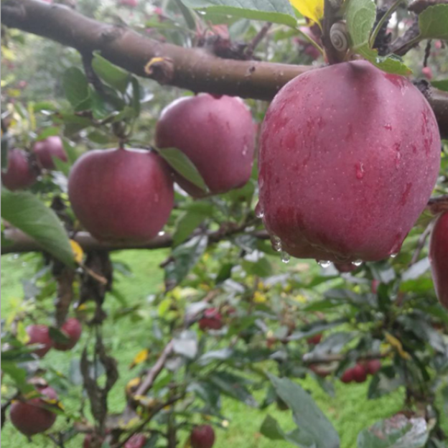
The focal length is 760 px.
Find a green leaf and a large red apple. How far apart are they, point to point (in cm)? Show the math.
Green leaf: pixel (236, 0), depth: about 34.9 cm
Large red apple: pixel (346, 163), depth: about 33.3 cm
Gap in the image plane: about 8.9 cm
Depth gap = 34.9 - 33.3 = 1.6 cm
Straight-line distance = sqrt(gap in the image plane^2 + depth gap^2) = sqrt(8.9^2 + 1.6^2) = 9.0 cm
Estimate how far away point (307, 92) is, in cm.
34.3
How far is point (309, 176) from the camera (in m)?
0.335
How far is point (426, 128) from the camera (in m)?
0.351
